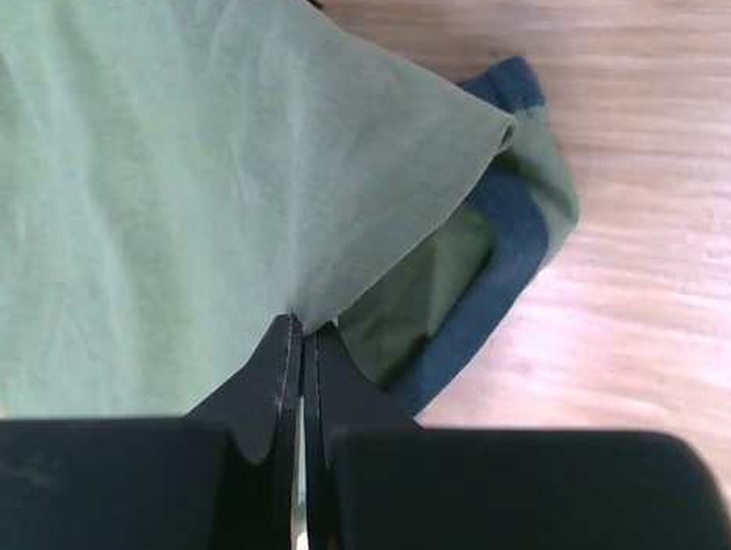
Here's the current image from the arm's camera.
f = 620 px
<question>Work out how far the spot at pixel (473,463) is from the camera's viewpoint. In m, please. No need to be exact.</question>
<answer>About 0.03 metres.</answer>
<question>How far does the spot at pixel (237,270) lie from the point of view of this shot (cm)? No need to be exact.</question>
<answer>About 20 centimetres.</answer>
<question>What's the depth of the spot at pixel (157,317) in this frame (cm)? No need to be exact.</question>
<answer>About 22 centimetres.</answer>
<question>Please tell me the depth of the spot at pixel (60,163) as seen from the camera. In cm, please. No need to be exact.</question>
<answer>About 22 centimetres.</answer>
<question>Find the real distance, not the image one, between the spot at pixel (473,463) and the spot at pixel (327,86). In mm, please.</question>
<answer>About 142 millimetres.</answer>
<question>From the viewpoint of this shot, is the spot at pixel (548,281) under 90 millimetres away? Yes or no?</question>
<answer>No.</answer>
